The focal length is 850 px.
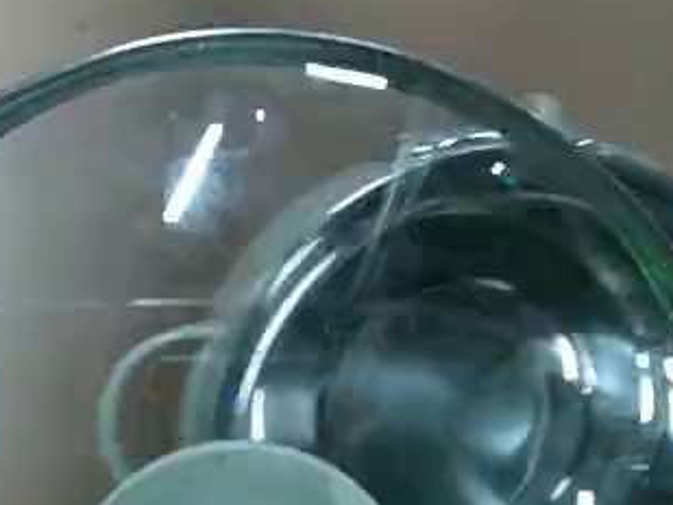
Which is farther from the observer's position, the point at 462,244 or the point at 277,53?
the point at 462,244

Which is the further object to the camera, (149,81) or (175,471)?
(149,81)

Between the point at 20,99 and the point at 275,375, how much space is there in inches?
4.11

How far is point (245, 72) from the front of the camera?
0.212m

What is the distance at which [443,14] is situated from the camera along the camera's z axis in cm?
42.9

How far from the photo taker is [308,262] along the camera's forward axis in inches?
9.45

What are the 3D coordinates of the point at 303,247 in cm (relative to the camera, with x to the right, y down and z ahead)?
(-1.0, -0.1, 24.0)

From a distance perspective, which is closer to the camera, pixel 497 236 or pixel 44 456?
pixel 497 236

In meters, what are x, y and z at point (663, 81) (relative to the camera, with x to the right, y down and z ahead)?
(0.166, -0.087, 0.446)

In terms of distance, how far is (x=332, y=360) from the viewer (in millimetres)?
251

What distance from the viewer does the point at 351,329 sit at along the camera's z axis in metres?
0.251

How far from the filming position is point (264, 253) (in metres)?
0.248

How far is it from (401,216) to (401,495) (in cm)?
8.7

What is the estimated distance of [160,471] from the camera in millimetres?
155

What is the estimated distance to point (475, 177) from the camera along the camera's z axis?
226mm

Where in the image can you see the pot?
(525, 412)

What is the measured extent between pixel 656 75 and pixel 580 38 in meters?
0.045

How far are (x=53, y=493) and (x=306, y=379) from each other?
0.170m
